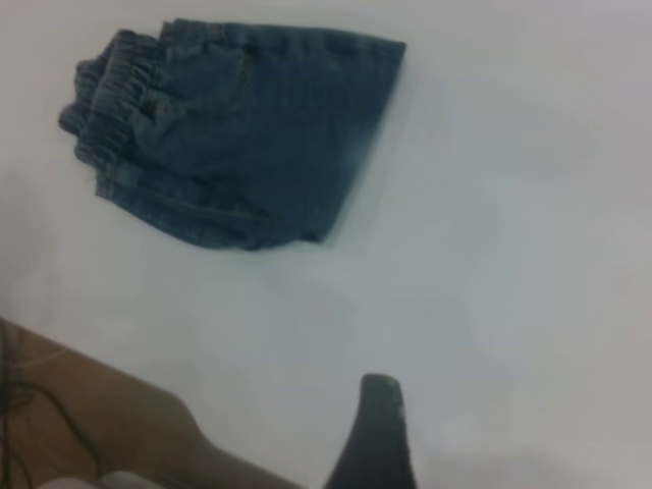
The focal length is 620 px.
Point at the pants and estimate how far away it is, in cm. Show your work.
Position in the image: (255, 122)
Edge pixels: (59, 124), (371, 145)
Size in the image = sqrt((371 - 59)**2 + (145 - 124)**2) = 313 px
Physical size ~ 30.7 cm
Distance = focal length * physical size / size in the image = 620 * 30.7 / 313 = 60.8 cm
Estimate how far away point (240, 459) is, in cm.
51.4
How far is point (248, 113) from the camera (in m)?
0.577
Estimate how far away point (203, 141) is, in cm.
57.6
